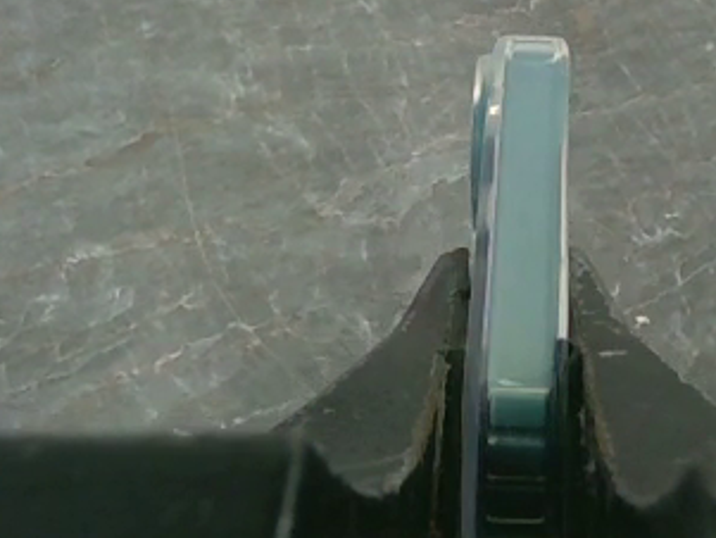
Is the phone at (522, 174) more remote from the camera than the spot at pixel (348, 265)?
no
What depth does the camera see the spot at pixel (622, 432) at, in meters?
0.080m
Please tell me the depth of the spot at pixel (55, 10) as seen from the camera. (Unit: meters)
0.516m
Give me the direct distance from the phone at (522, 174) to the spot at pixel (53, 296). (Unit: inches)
15.1in
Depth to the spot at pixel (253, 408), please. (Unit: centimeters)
46.0cm
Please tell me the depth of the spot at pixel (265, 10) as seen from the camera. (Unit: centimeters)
54.6cm
